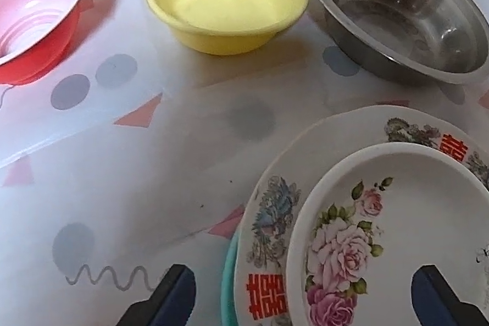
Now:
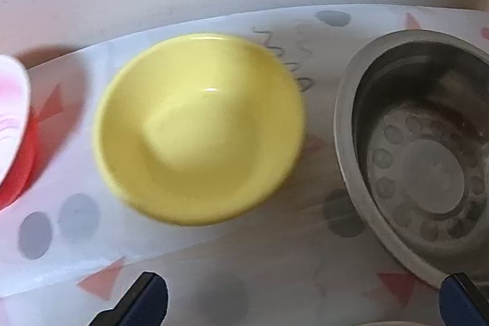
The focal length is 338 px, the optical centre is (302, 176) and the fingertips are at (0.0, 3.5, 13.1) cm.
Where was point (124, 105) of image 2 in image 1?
out of view
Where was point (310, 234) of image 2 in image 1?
[314, 72]
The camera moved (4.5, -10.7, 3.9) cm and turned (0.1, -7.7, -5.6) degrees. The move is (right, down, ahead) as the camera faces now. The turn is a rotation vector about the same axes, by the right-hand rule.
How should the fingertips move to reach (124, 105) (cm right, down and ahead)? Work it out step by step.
Same point in image 1: out of view, so can't triangulate
Depth ≈ 17.5 cm
Right of the camera ≈ -10.4 cm
Down from the camera ≈ -4.1 cm
From the fingertips = (right, down, depth) - fingertips = (-10.4, -4.1, 17.5) - (0.0, 3.5, 13.1) = (-10.4, -7.6, 4.4) cm
Is that point where the fingertips would close? no
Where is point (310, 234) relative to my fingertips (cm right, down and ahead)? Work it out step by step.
Same point in image 1: (314, 72)
Lens distortion: small
Corrected for the turn = (314, 72) rotated by (-0.1, 7.7, 5.6) degrees = (370, 75)
Parallax in y = 75 - 234 = -159 px
Pixels from centre = 75 - 176 = -101 px
Depth = (focal length * move down - pixels from centre * move ahead) / parallax = (338 * (-10.7) - (-101) * 3.9) / (-159) = (-3616.6 - (-393.9)) / (-159) = -3222.7 / (-159) = 20.3 cm
Right of the camera = (x - centre x) * depth / focal length = (310 - 302) * 20.3 / 338 = 0.5 cm
Down from the camera = (y - centre y) * depth / focal length = (234 - 176) * 20.3 / 338 = 3.5 cm
From the fingertips = (right, down, depth) - fingertips = (0.5, 3.5, 20.3) - (0.0, 3.5, 13.1) = (0.5, 0.0, 7.2) cm
Is that point where the fingertips would close? no
